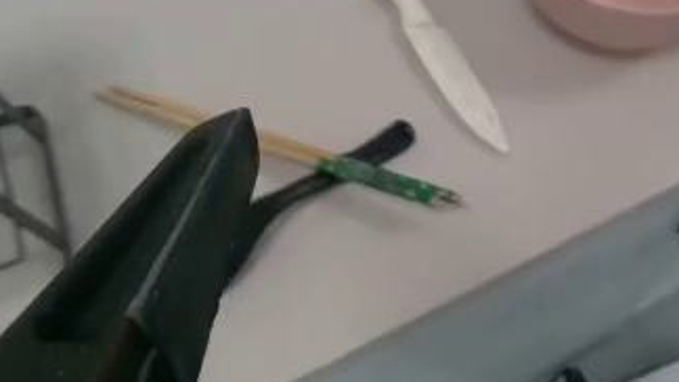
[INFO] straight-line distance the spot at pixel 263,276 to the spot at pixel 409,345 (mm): 87
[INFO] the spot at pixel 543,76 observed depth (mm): 427
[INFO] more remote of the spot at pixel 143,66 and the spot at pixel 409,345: spot at pixel 143,66
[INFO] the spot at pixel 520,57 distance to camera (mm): 436
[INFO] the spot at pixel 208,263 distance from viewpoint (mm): 107
